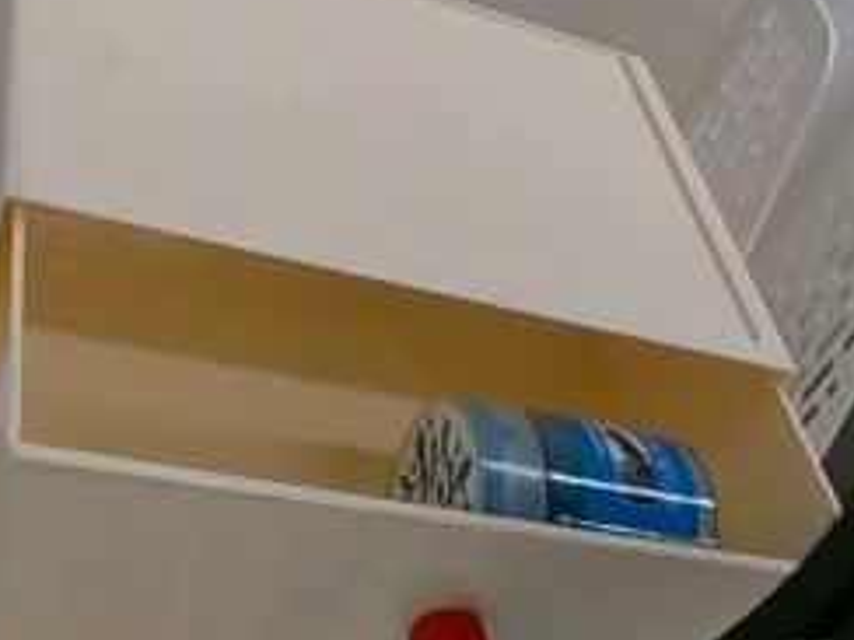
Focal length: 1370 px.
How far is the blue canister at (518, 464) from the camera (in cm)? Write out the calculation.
Real size: about 8.5 cm
Edges: (402, 445), (716, 497)
Size in the image = sqrt((716 - 402)^2 + (497 - 445)^2) = 318 px
Depth = focal length * real size / size in the image = 1370 * 8.5 / 318 = 36.6 cm
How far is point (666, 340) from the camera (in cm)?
38.3
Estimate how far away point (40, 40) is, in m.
0.36
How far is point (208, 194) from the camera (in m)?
0.34
